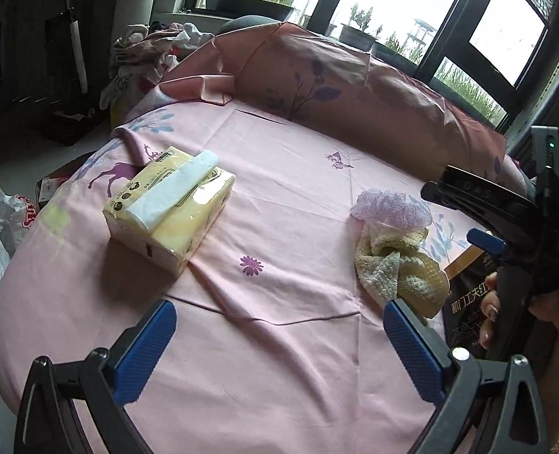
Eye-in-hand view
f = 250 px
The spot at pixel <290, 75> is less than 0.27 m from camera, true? no
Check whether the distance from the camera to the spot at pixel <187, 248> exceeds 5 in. yes
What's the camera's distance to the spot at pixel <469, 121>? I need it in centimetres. 51.4 cm
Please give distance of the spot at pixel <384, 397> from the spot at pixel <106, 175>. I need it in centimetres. 41.4 cm
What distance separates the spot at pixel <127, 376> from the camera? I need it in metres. 0.062 m
